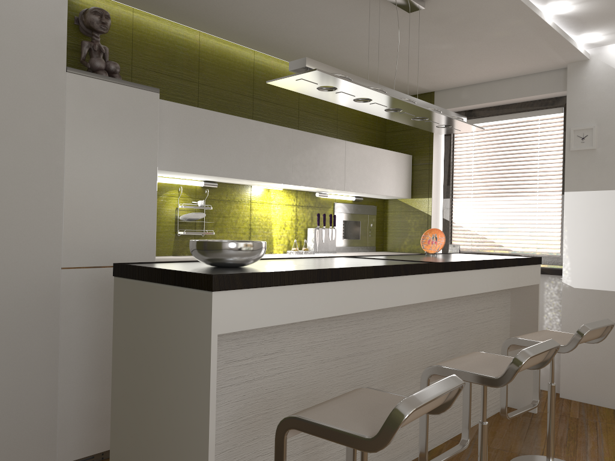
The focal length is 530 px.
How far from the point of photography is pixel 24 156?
255cm

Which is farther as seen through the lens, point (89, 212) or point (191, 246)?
point (89, 212)

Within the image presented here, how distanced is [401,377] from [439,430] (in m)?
0.59

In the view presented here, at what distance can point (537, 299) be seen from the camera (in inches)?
152

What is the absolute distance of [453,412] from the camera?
11.0 ft

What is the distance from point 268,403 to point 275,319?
0.47 meters

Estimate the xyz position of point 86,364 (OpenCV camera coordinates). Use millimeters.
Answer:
(-1158, 701, 2793)

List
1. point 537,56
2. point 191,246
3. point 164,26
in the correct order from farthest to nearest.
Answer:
point 537,56 > point 164,26 > point 191,246

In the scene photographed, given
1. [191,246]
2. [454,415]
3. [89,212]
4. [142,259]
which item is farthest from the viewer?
[454,415]

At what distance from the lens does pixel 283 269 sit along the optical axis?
6.89 ft

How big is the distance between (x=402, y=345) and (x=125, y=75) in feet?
7.87

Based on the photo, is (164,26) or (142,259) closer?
(142,259)

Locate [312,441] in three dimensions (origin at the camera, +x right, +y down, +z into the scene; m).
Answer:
(0.02, 0.95, 2.39)

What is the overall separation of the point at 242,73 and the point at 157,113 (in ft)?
4.08

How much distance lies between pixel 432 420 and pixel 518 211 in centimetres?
239

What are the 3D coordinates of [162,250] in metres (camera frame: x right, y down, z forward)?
(-0.99, 0.13, 3.64)

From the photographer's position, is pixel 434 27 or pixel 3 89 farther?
pixel 434 27

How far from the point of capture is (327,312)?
6.99ft

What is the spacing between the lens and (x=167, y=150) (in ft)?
10.8

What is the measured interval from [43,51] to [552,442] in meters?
3.31

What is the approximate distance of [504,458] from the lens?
306cm

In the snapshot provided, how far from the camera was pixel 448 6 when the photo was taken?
10.6 ft

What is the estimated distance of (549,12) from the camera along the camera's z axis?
11.4ft
